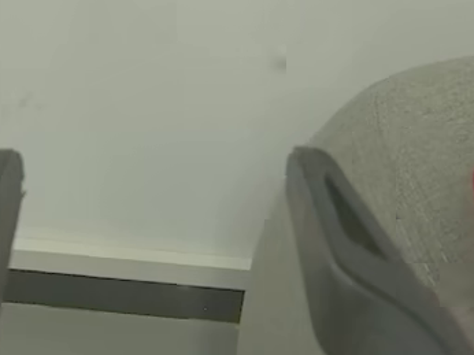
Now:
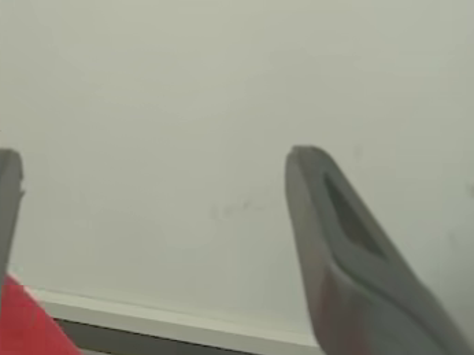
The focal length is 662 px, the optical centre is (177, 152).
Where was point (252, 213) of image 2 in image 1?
[24, 93]
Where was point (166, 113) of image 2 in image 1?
out of view
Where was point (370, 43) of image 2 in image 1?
out of view
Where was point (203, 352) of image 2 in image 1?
out of view
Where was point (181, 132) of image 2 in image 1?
out of view
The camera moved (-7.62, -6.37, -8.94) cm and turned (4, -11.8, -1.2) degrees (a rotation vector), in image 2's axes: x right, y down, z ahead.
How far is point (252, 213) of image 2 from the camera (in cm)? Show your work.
Same point in image 1: (24, 93)
Lens distortion: small
With the camera's turn undone = (24, 93) rotated by (-4, 11.8, 1.2) degrees = (164, 139)
Shift in x = 164 - 252 = -88 px
Pixels from centre = 164 - 177 = -13 px
Depth = (focal length * move right - pixels from centre * move ahead) / shift = (662 * (-7.62) - (-13) * (-8.94)) / (-88) = (-5044.44 - 116.22) / (-88) = -5160.66 / (-88) = 58.6 cm
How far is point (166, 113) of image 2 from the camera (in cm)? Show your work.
Same point in image 1: out of view, so can't triangulate
Estimated depth: about 56.6 cm
